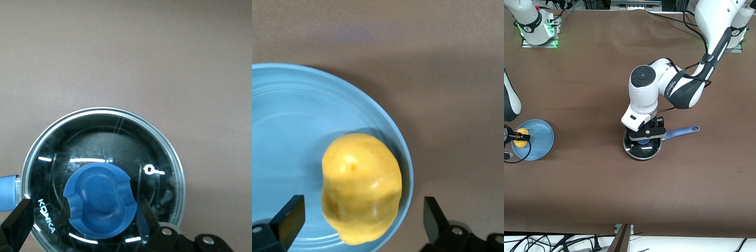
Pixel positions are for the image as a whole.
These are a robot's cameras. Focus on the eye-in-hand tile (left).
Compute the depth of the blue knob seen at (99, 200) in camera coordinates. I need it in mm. around 166 mm
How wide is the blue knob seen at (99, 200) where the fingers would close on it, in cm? around 5.1 cm
